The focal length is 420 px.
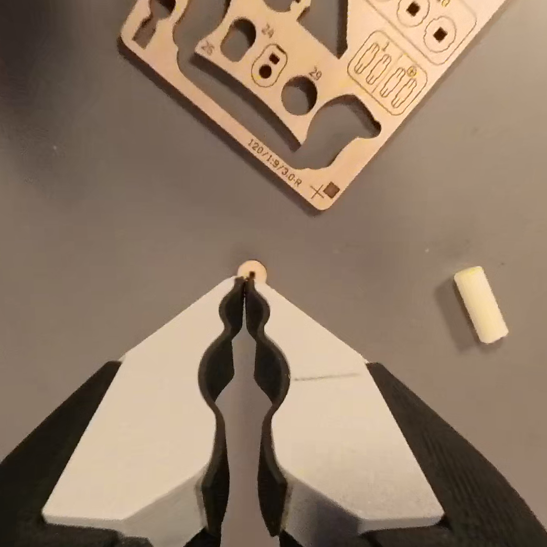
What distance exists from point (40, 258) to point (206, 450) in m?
0.130

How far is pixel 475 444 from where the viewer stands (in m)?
0.174

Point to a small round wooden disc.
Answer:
[250,268]

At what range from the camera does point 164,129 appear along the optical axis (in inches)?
6.06

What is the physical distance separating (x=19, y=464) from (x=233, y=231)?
10.9 centimetres

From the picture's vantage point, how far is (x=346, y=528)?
0.061m

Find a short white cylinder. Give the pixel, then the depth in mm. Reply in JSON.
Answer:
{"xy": [479, 310], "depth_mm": 155}

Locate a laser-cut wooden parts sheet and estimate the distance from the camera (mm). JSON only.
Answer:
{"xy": [363, 17], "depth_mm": 142}

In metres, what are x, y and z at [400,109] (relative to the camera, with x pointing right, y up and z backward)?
(0.040, 0.051, -0.147)

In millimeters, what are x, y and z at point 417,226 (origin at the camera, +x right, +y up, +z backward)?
(50, 15, -157)

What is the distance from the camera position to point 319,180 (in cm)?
15.3

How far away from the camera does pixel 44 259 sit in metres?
0.165

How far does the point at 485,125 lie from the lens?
150 millimetres

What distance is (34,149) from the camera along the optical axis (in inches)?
6.17

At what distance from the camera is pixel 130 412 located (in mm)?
79
